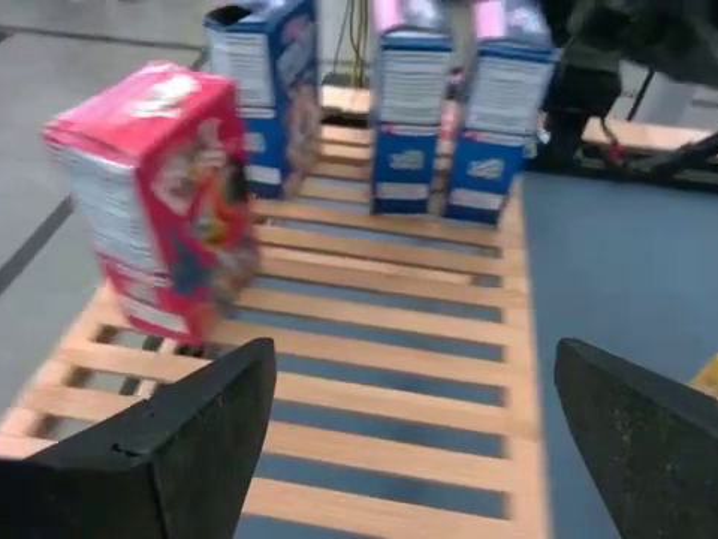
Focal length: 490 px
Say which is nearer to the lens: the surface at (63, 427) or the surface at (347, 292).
The surface at (63, 427).
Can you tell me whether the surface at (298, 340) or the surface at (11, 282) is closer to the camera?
The surface at (298, 340).
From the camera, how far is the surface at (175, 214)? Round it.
21 centimeters.
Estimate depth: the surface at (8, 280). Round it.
166 centimeters.
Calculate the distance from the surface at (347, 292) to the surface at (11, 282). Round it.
179 centimeters.
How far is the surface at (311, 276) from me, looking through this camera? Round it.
30 centimeters.
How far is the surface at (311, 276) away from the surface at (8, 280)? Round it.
179 centimeters.
